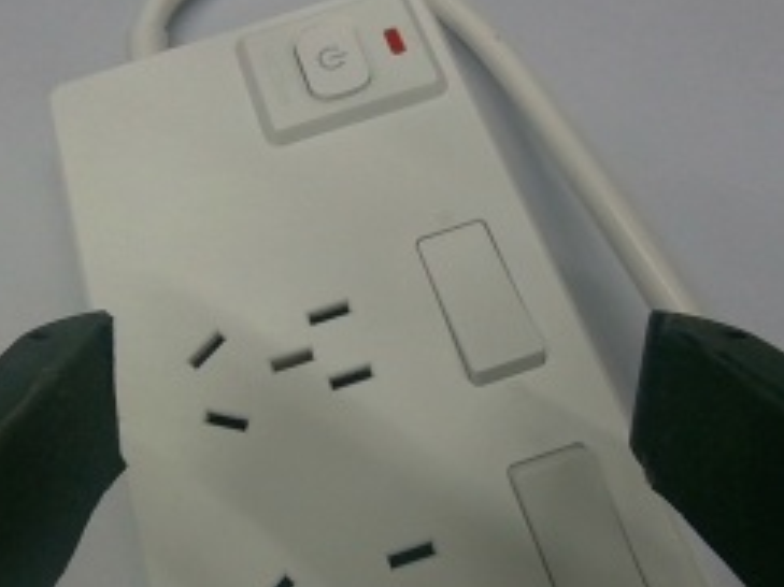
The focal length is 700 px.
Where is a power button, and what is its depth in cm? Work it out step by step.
Pixel: (330, 53)
Opposite edges: (301, 69), (363, 49)
Size in the image = √((363 − 301)² + (69 − 49)²) = 65 px
True size ≈ 1.3 cm
Depth = focal length × true size / size in the image = 700 × 1.3 / 65 = 14.0 cm
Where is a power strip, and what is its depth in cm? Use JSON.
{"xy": [411, 537], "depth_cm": 11.3}
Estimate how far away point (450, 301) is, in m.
0.125
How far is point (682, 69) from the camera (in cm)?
16.7
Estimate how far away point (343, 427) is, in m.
0.121
